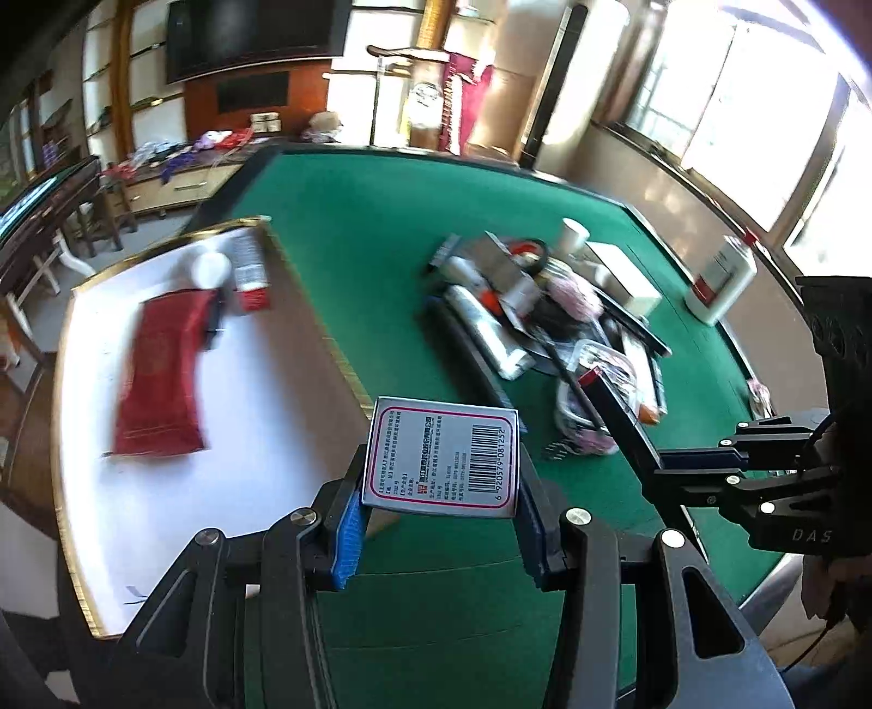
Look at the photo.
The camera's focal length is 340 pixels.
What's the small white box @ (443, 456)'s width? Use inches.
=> 1.8 in
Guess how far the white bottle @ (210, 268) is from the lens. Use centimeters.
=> 23.2 cm
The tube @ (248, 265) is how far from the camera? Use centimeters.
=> 24.2 cm
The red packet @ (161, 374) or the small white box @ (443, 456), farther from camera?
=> the red packet
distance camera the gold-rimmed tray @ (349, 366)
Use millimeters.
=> 239 mm
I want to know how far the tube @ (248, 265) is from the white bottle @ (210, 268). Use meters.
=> 0.038 m
